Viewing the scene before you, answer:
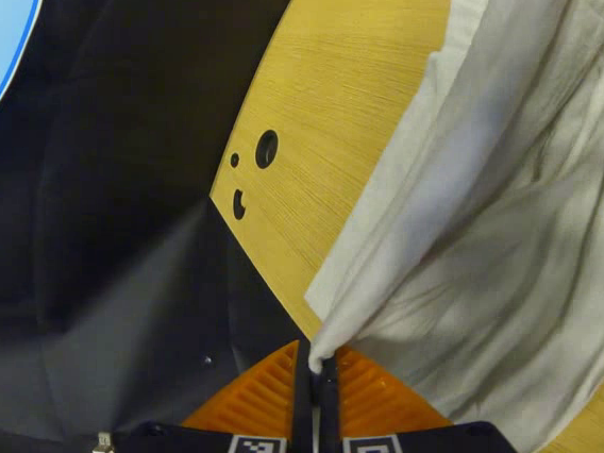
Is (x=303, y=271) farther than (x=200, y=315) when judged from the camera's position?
No

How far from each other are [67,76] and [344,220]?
1.306ft

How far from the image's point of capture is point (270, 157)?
0.46 meters

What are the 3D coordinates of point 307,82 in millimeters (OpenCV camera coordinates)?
(6, -217, 416)

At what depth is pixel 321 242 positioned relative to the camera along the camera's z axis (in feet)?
1.16

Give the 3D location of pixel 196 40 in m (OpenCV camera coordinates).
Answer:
(-0.164, -0.310, 0.421)

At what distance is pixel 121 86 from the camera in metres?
0.39

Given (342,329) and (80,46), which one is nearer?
(342,329)

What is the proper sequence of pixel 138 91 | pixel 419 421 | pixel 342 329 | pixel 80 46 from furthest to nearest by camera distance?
pixel 138 91 > pixel 80 46 > pixel 342 329 > pixel 419 421

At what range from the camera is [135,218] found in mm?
516

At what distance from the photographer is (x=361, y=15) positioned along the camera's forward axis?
0.34 metres

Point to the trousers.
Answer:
(552,211)

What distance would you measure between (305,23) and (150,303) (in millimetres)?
582

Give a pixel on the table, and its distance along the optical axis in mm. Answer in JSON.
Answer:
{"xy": [339, 51], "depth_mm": 369}

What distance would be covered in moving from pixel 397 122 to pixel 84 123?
0.40m

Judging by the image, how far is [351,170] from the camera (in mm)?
331

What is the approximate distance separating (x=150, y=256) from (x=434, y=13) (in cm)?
57.7

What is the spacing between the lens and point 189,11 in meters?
0.37

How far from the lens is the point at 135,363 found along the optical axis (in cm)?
49.0
